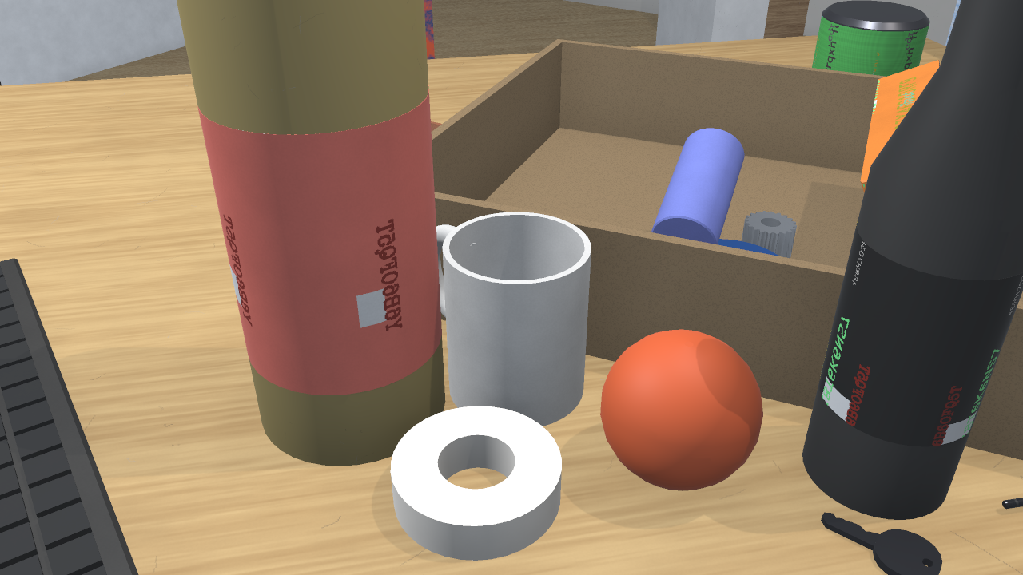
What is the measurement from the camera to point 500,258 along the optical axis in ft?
1.38

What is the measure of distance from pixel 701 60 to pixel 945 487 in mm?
389

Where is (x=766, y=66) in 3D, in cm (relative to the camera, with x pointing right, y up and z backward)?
(18.7, 16.2, -62.6)

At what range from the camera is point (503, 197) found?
0.60 meters

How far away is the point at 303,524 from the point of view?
347 millimetres

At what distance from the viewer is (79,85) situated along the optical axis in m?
0.82

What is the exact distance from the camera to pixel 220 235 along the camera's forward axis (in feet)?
1.84

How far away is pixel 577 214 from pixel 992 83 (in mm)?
328

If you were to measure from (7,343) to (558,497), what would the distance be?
28.9 centimetres

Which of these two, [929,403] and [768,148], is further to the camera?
[768,148]

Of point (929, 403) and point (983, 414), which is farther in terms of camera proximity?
point (983, 414)

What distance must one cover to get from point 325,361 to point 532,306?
89 mm

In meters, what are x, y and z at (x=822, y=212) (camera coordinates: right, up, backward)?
(0.213, 0.052, -0.581)

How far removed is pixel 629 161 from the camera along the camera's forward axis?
655 millimetres

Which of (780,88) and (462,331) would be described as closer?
(462,331)

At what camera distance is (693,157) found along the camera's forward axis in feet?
1.61

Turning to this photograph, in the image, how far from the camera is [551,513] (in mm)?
342
